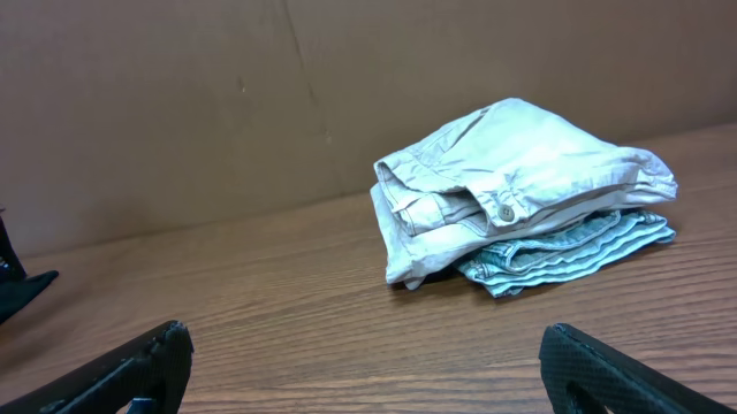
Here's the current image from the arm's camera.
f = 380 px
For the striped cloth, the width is 4.7 cm.
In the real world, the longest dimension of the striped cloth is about 19.6 cm.
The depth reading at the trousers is 36.2 cm.
